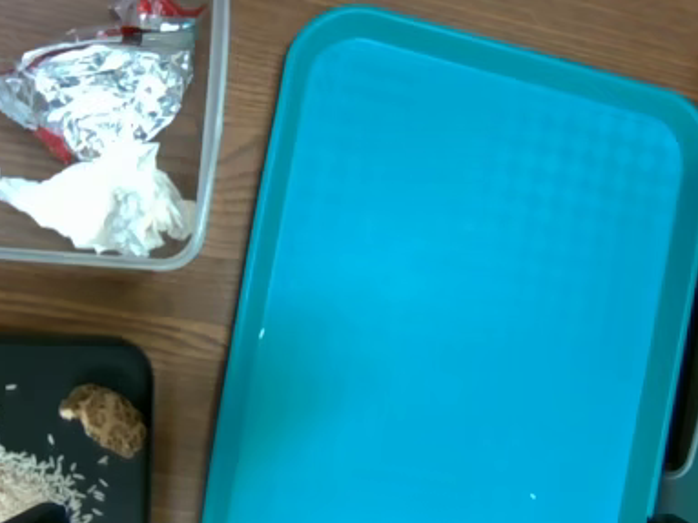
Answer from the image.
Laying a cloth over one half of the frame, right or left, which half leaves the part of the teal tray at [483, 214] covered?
Right.
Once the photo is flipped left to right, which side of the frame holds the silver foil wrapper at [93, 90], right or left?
Right.
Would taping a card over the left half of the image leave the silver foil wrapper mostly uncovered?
No.
